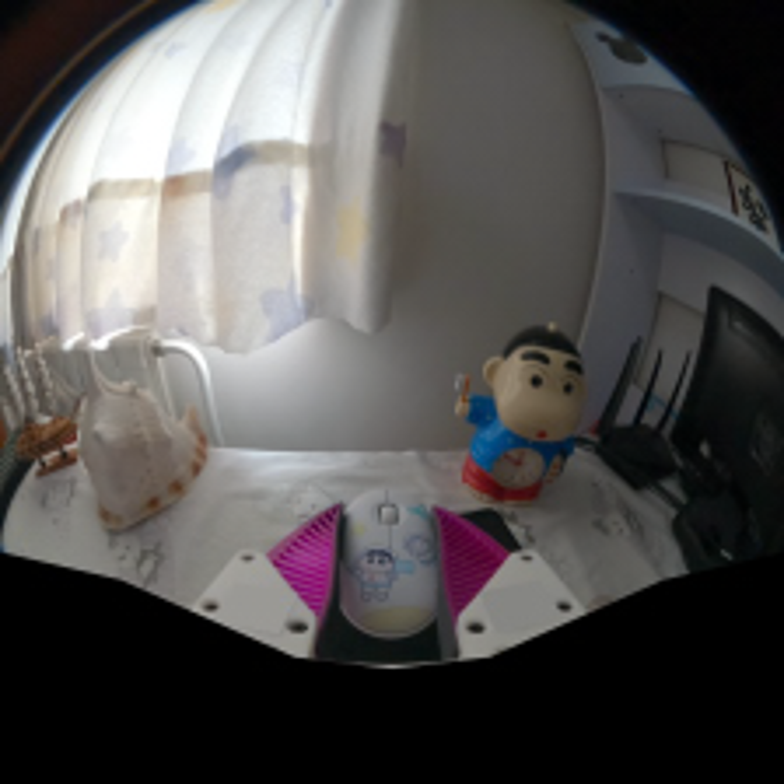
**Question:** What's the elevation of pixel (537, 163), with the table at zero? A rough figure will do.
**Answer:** 51 centimeters

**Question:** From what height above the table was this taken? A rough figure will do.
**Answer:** 29 centimeters

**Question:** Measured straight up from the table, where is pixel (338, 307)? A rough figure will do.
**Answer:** 15 centimeters

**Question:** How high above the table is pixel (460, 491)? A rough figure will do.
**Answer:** 0 centimeters

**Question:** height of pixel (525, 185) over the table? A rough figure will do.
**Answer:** 45 centimeters

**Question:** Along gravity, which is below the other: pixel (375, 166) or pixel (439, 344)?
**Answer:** pixel (439, 344)

